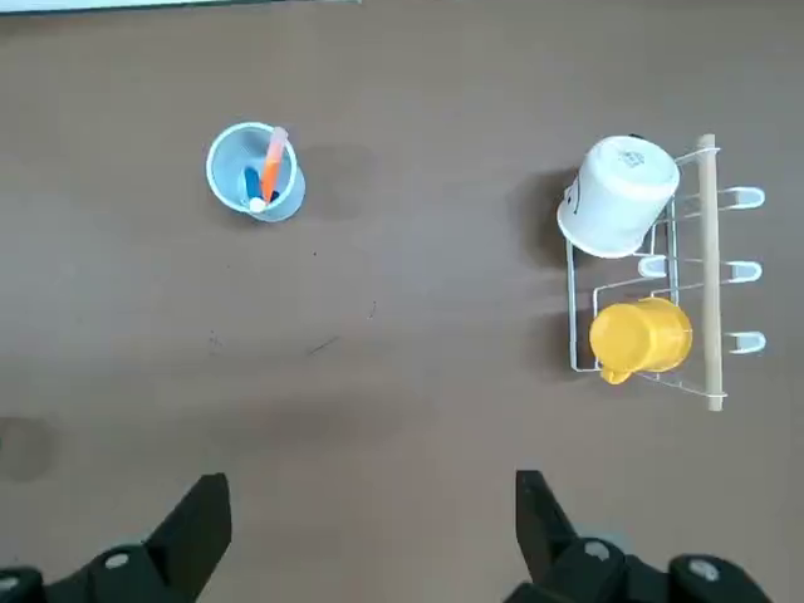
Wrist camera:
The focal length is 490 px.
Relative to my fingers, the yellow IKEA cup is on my right.
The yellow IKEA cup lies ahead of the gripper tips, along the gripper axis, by 0.285 metres.
